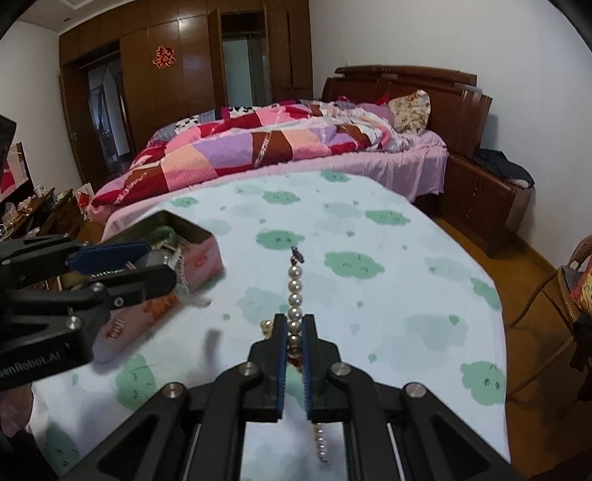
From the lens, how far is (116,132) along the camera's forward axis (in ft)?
11.37

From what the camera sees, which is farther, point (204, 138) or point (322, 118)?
point (322, 118)

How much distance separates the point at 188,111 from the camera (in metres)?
2.73

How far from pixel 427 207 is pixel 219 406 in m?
1.74

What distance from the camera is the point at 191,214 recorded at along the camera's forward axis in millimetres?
398

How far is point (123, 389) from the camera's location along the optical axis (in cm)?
15.0

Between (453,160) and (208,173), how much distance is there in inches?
55.20

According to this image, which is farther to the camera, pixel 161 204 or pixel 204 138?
pixel 204 138

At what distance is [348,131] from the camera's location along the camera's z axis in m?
1.23

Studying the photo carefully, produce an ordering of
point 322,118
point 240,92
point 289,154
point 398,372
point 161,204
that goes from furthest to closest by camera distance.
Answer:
point 240,92 → point 322,118 → point 289,154 → point 161,204 → point 398,372

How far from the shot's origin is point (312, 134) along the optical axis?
1.14 metres

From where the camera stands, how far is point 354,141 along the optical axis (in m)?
1.19

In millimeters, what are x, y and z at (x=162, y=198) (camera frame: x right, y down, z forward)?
(-517, -172, 841)

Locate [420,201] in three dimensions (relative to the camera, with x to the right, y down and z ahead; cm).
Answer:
(82.0, -26.7, 145.4)

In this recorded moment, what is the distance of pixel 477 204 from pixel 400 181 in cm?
52.5

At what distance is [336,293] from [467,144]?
1.59m

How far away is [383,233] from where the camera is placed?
0.33 meters

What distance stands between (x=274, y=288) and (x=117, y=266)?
0.543ft

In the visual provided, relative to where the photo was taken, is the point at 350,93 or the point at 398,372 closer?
the point at 398,372

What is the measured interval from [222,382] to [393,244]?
0.29 meters

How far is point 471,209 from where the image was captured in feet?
3.95

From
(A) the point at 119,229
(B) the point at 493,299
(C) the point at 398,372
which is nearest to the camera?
(C) the point at 398,372

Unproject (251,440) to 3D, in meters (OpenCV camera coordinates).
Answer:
(-0.031, 0.141, 0.128)
